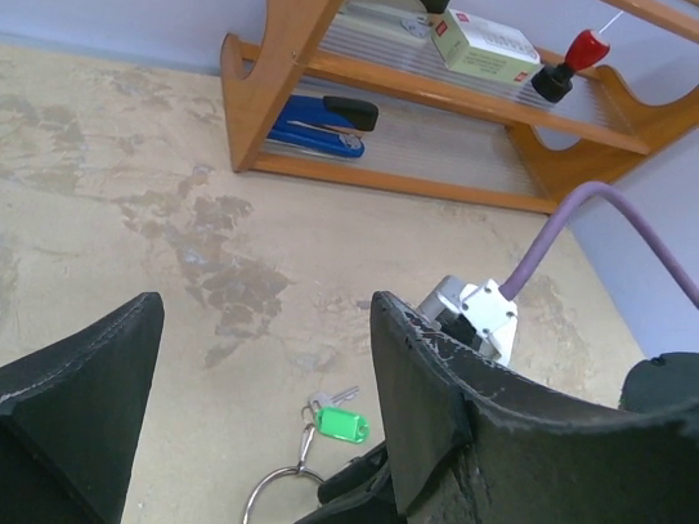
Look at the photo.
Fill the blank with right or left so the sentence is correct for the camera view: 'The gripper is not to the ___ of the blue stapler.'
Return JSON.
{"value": "right"}
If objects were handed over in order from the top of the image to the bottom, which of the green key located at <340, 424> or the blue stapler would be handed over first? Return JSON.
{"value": "the blue stapler"}
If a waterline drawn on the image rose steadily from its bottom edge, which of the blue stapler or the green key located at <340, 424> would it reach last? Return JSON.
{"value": "the blue stapler"}
